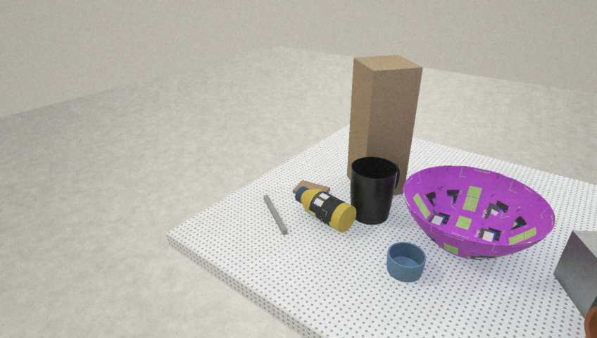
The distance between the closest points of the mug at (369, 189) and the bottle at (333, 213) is 8 millimeters.
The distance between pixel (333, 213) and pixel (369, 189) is 69 millimeters.
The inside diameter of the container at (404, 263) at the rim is 48 millimeters.
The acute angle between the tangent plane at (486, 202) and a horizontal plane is 51°.
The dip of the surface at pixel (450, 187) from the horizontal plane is 54°.
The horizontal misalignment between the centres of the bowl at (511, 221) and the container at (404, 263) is 137 millimeters.
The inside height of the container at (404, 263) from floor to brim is 25 millimeters.
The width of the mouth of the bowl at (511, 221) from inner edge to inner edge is 208 millimeters.
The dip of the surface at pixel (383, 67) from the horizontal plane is 2°.
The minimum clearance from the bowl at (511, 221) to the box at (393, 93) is 35 millimeters.
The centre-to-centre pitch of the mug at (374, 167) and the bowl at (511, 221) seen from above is 156 millimeters.
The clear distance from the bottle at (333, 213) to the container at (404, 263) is 88 millimeters.
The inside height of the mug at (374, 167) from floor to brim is 91 millimeters.
